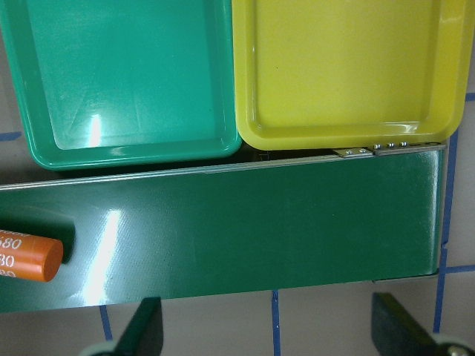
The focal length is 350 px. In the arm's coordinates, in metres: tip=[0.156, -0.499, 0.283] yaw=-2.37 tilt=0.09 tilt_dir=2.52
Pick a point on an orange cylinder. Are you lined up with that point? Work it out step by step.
Orange cylinder: at (32, 257)
Where the gripper would land: (246, 191)
Gap right in the picture: about -0.223 m
Gap up in the picture: about -0.058 m
Picture right, in the arm's axes = (cos(yaw), sin(yaw)) = (cos(-2.37), sin(-2.37)) = (-0.717, -0.697)
Picture up, in the arm's axes = (-sin(yaw), cos(yaw)) = (0.697, -0.717)
Move = gap right * picture right + gap up * picture up = -0.223 * (-0.717, -0.697) + (-0.058) * (0.697, -0.717) = (0.119, 0.197) m
New position = tip + move = (0.156, -0.499) + (0.119, 0.197) = (0.275, -0.302) m
Distance to move = sqrt(0.119^2 + 0.197^2) = 0.230 m
Lined up (within 0.02 m)? 0.230 >= 0.02, so no
